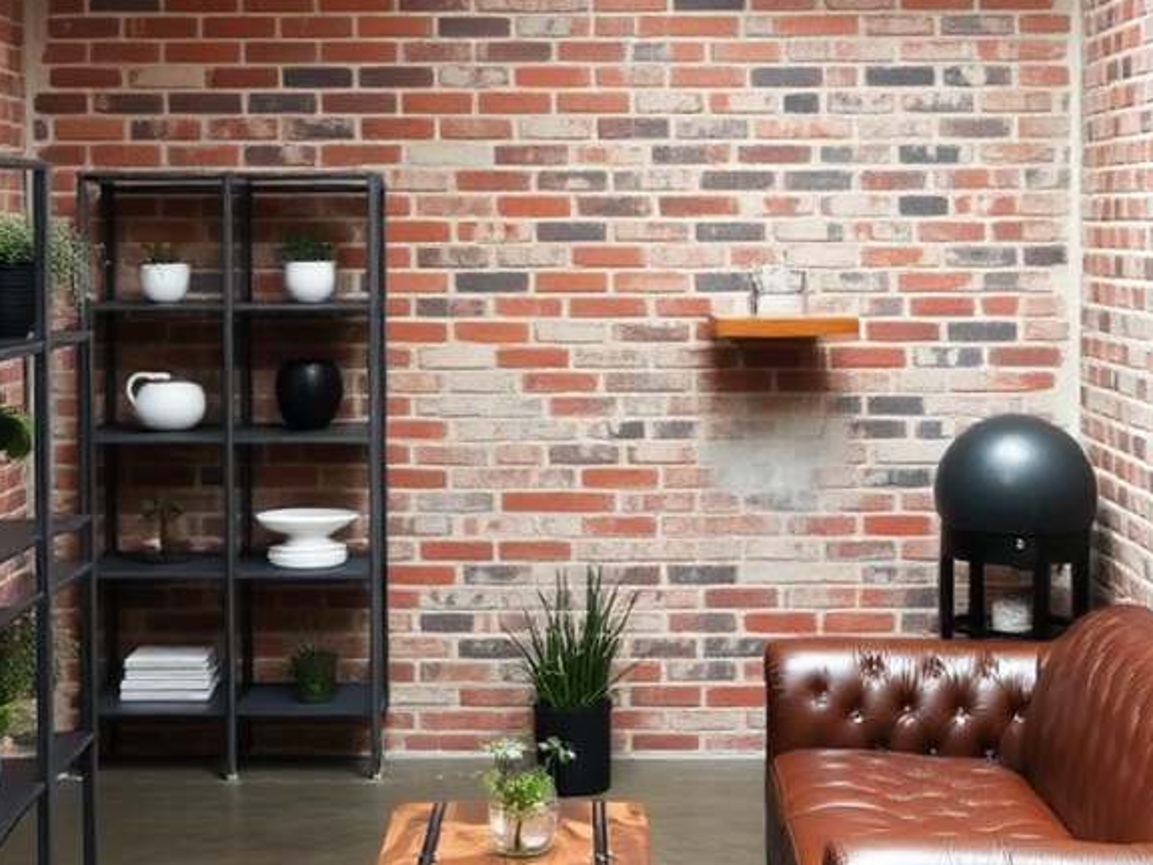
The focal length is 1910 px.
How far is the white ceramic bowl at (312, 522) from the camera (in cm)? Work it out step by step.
Edges: (257, 522), (358, 516)
Real size ≈ 31.9 cm
Apparent size = √((358 − 257)² + (522 − 516)²) = 101 px
Distance from the camera = focal length × real size / apparent size = 1910 × 31.9 / 101 = 603.3 cm
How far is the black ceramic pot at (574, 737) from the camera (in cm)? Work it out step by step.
Edges: (572, 706), (572, 798)
Real size ≈ 27.9 cm
Apparent size = 798 − 706 = 92 px
Distance from the camera = focal length × real size / apparent size = 1910 × 27.9 / 92 = 579.2 cm
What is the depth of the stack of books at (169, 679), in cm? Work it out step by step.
Edges: (121, 675), (220, 676)
Real size ≈ 31.0 cm
Apparent size = √((220 − 121)² + (676 − 675)²) = 99 px
Distance from the camera = focal length × real size / apparent size = 1910 × 31.0 / 99 = 598.1 cm
